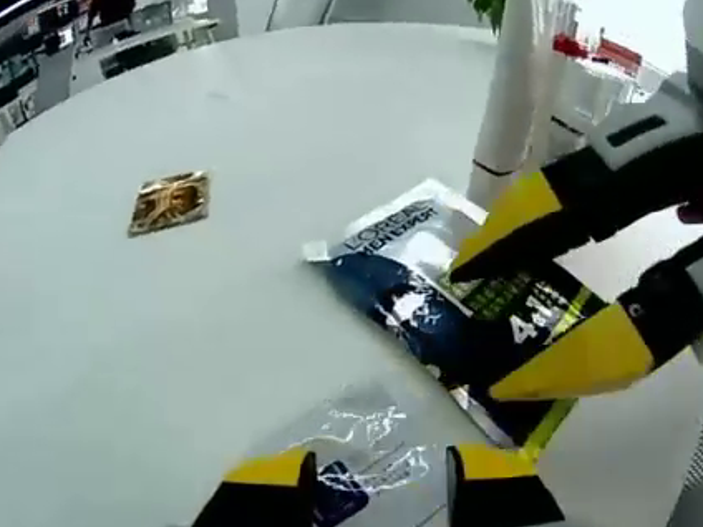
the small gold sachet seen at (173, 201) or the round white table seen at (106, 373) farther away:
the small gold sachet
true distance the tall white tube seen at (514, 60) to the round white table seen at (106, 373):
27.3 cm
3D dist the spot at (317, 373) to the small gold sachet seen at (173, 201):
17.8 cm
Euclidean the spot at (365, 265)–the spot at (446, 47):
80.0 cm
the tall white tube seen at (514, 60) depth estimate:
15.4 cm
the spot at (125, 491) range from camera:
10.2 cm
the spot at (125, 491) / the spot at (206, 95) distance:
47.3 cm
the spot at (365, 265) depth (from camera):
18.6 cm
